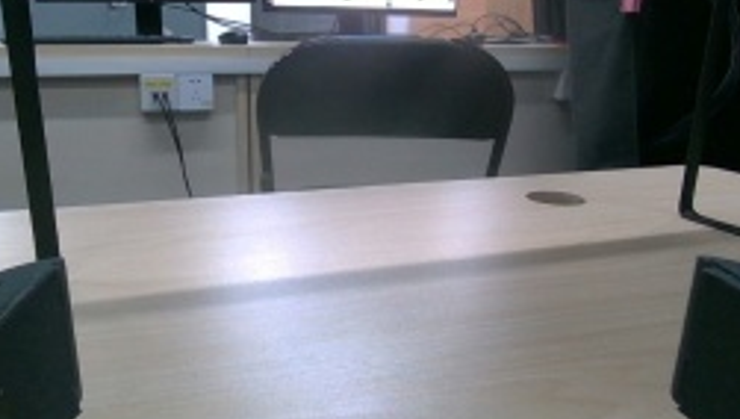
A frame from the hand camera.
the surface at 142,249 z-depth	0.43m.
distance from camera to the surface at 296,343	0.31m.
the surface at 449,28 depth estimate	2.21m.
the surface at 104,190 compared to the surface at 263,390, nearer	The surface at 263,390.
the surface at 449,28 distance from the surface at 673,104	0.84m.
